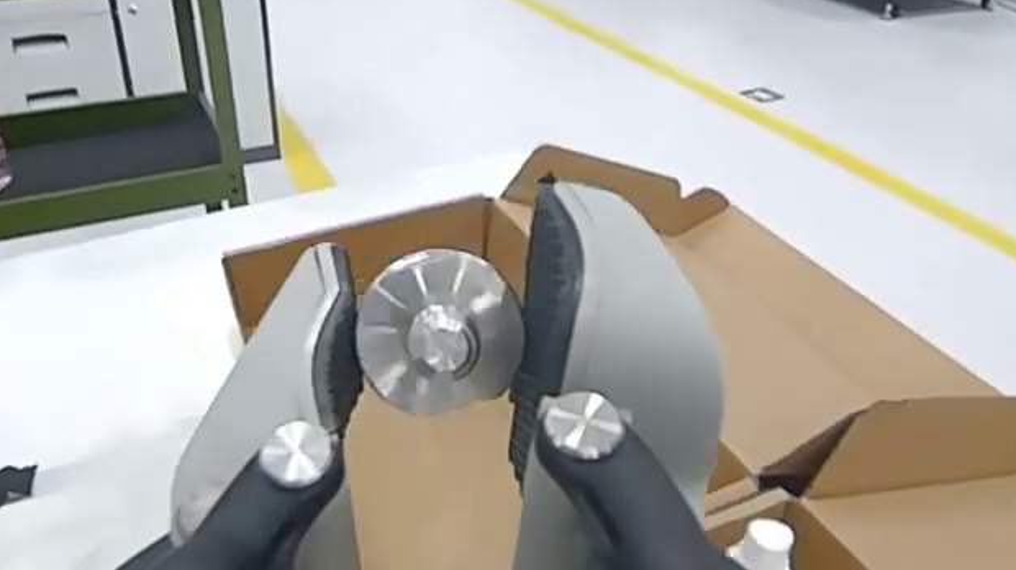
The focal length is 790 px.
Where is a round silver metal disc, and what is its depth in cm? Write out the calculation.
Position in the image: (454, 351)
Opposite edges: (358, 351), (520, 308)
Apparent size = √((520 - 358)² + (351 - 308)²) = 168 px
Actual size ≈ 2.4 cm
Depth = focal length × actual size / apparent size = 790 × 2.4 / 168 = 11.3 cm
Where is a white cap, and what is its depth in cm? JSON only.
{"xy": [767, 542], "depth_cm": 27.1}
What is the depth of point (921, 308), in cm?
159.7
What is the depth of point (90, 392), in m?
0.549
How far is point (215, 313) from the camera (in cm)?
61.9
